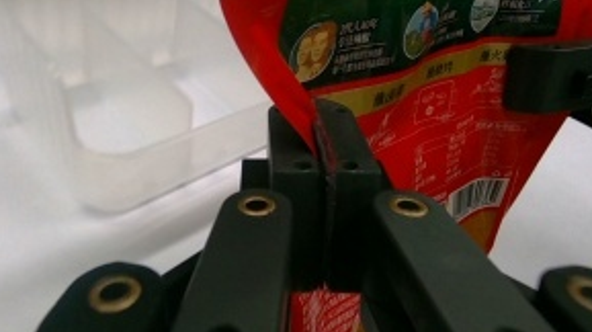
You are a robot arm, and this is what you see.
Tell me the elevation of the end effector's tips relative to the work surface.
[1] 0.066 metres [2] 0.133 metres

[2]

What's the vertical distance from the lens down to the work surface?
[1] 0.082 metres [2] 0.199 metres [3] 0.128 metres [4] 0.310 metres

[2]

